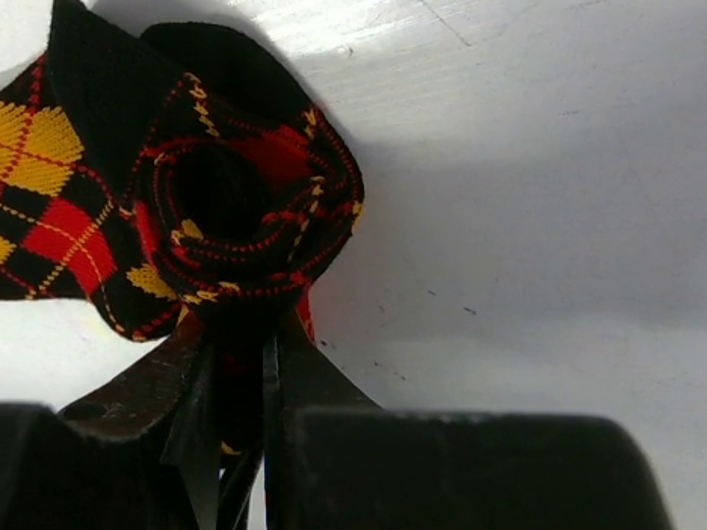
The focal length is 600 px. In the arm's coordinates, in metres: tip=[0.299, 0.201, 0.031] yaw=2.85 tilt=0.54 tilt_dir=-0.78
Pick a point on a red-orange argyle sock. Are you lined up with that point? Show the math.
Red-orange argyle sock: at (154, 175)
Spot straight below the gripper: (284, 257)
Offset right in the picture ≈ -0.017 m
Offset up in the picture ≈ 0.037 m
Picture right, in the arm's axes = (cos(yaw), sin(yaw)) = (cos(2.85), sin(2.85)) = (-0.958, 0.287)
Picture up, in the arm's axes = (-sin(yaw), cos(yaw)) = (-0.287, -0.958)
Move = offset right × picture right + offset up × picture up = -0.017 × (-0.958, 0.287) + 0.037 × (-0.287, -0.958) = (0.006, -0.040) m
New position = tip + move = (0.299, 0.201) + (0.006, -0.040) = (0.305, 0.161) m
Length of the move = √(0.006² + (-0.040)²) = 0.040 m
Lined up (within 0.02 m)? 0.040 ≥ 0.02, so no
